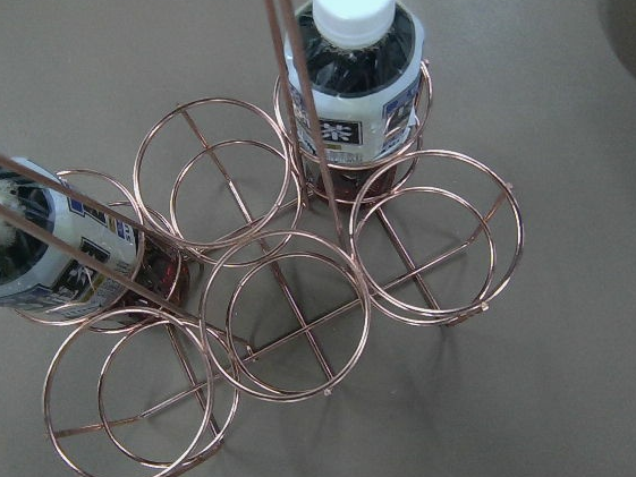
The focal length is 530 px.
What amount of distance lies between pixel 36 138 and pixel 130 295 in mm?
218

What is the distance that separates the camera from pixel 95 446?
369 millimetres

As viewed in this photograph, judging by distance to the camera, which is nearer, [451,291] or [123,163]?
[451,291]

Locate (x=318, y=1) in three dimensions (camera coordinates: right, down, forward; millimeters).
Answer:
(0, -85, 190)

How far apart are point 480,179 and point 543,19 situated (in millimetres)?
147

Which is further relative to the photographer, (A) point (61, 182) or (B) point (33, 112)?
(B) point (33, 112)

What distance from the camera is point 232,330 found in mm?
384

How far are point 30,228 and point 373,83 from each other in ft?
0.49

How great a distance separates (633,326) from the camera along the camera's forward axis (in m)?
0.36

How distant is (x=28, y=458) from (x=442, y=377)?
29.8cm

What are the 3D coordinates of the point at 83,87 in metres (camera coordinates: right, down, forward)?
(-0.196, -0.126, 0.442)

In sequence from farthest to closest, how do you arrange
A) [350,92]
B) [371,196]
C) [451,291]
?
[451,291]
[371,196]
[350,92]

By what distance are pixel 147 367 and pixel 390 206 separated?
0.21m

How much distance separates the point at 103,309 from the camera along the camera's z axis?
0.28 meters

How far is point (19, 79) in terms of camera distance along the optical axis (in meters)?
0.45

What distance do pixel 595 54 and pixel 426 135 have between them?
14.9 centimetres

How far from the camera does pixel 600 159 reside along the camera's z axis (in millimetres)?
395

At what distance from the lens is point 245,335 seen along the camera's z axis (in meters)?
0.38

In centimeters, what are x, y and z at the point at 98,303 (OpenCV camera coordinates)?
(-11.3, 3.3, 26.9)

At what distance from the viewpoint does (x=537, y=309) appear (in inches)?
14.61

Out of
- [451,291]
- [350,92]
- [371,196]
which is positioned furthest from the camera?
[451,291]

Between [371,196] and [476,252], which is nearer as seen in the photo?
[371,196]

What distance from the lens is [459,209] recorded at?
15.51 inches
